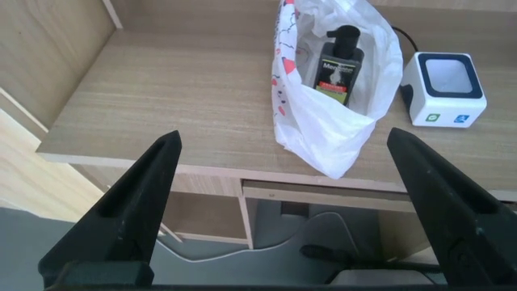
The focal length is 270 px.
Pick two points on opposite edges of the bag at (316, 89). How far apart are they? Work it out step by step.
True size: about 18.8 cm
Opposite edges: (272, 89), (397, 89)
Apparent size = 397 - 272 = 125 px
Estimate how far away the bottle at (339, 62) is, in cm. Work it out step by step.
True size: about 5.7 cm
Opposite edges: (320, 57), (359, 68)
Apparent size = sqrt((359 - 320)^2 + (68 - 57)^2) = 41 px
Distance = focal length * true size / apparent size = 270 * 5.7 / 41 = 37.5 cm
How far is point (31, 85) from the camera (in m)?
0.427
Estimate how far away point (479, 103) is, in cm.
39.8
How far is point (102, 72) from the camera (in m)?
0.507
